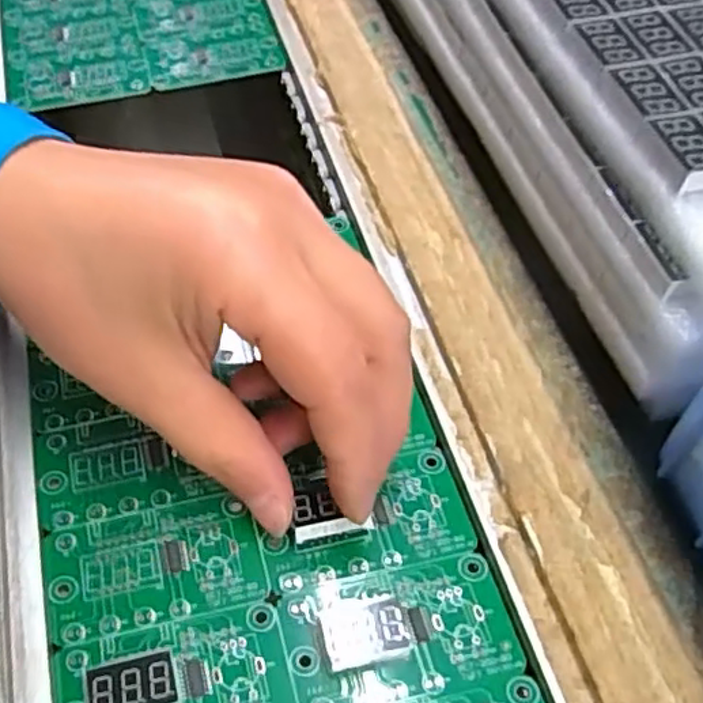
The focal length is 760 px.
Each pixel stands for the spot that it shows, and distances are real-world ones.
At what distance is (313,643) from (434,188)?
181 mm

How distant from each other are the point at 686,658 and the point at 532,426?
0.08 meters

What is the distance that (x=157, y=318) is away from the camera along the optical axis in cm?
18.5

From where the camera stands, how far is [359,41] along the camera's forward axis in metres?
0.37

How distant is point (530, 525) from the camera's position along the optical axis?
21.7 centimetres

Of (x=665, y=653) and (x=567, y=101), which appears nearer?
(x=665, y=653)

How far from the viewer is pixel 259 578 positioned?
0.691ft

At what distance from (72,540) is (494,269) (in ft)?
0.55

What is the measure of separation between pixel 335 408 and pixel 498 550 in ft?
0.23

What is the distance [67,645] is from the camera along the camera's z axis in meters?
0.20

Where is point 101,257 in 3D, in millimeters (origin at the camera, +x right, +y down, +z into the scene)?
(-59, -21, 181)

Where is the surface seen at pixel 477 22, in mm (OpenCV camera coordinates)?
(44, -115, 304)

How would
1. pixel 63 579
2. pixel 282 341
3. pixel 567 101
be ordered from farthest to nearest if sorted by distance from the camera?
pixel 567 101
pixel 63 579
pixel 282 341

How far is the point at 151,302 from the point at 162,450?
0.07 m

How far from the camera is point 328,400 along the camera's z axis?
0.18 m

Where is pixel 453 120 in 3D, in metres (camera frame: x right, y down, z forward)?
(0.039, -0.090, 0.332)

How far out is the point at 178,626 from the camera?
7.86 inches

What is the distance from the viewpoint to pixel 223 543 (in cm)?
21.7

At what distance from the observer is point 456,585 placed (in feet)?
0.70

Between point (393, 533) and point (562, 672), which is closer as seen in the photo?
point (562, 672)

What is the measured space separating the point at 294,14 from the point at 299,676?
31.1 centimetres

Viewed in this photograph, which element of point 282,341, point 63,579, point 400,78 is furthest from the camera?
point 400,78

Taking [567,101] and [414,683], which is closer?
[414,683]
